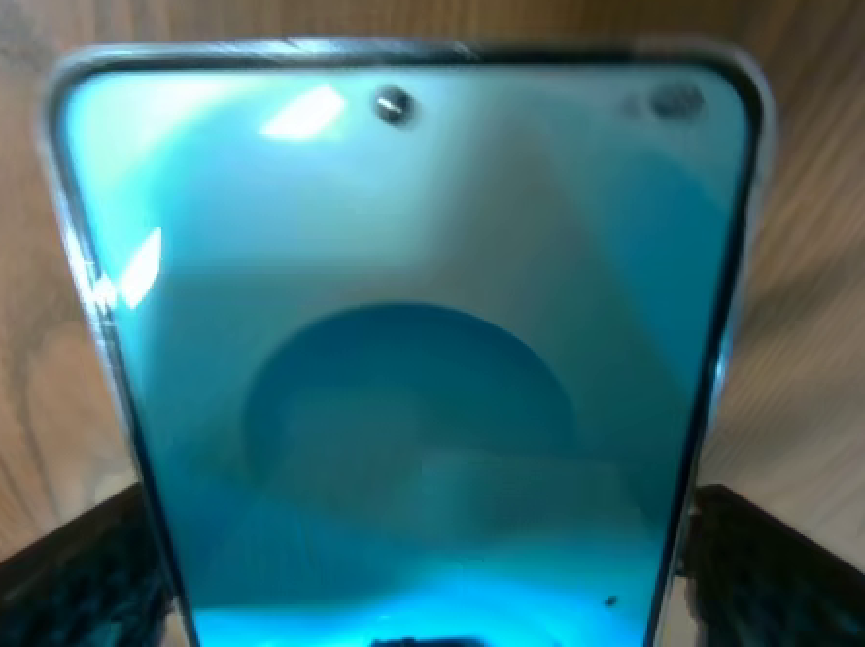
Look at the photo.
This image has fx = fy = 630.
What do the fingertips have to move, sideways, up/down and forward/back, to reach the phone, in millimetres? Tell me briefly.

Looks like 1 millimetre left, 47 millimetres up and 4 millimetres back.

